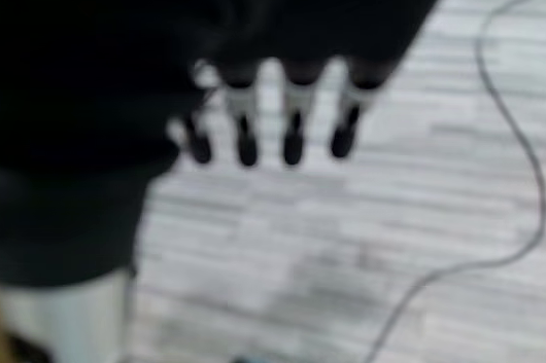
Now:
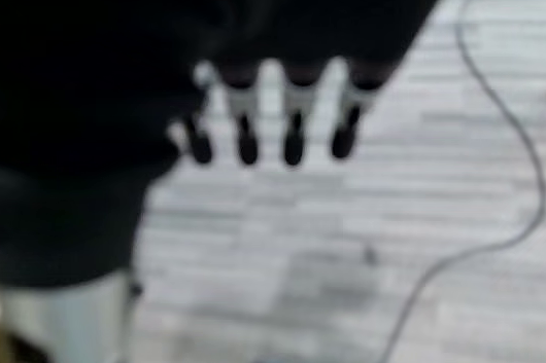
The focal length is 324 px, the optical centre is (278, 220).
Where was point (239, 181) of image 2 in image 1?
[242, 176]
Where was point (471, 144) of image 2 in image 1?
[476, 160]
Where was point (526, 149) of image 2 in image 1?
[533, 169]
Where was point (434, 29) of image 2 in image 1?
[453, 42]
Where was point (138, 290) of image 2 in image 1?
[133, 274]
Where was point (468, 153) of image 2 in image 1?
[472, 169]
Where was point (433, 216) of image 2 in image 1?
[430, 228]
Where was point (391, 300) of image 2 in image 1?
[380, 307]
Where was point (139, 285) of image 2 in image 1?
[135, 269]
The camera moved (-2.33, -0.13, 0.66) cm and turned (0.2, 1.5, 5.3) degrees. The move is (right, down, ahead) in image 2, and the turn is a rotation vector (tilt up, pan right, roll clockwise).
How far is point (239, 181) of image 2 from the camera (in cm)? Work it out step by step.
Match in image 1: (242, 176)
Lens distortion: small
Corrected for the turn = (242, 176) rotated by (-0.2, -1.5, -5.3) degrees = (230, 181)
Disparity in x = 230 - 239 = -9 px, too small to triangulate
Depth by eye ≈ 79.3 cm
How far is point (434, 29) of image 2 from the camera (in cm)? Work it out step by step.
Match in image 1: (453, 42)
Lens distortion: small
Corrected for the turn = (453, 42) rotated by (-0.2, -1.5, -5.3) degrees = (425, 31)
Disparity in x = 425 - 434 = -9 px, too small to triangulate
Depth by eye ≈ 89.6 cm
